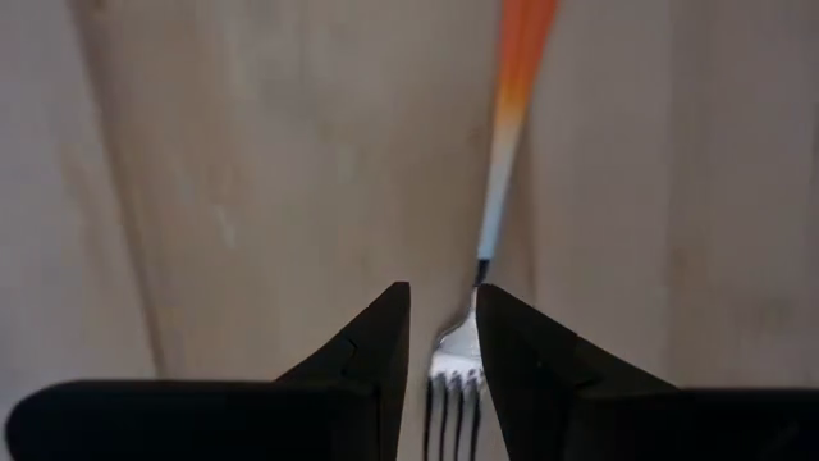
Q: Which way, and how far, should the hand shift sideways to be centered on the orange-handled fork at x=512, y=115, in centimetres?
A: 2.3 to the right
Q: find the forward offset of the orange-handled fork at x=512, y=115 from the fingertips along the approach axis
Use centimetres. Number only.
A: 4.5
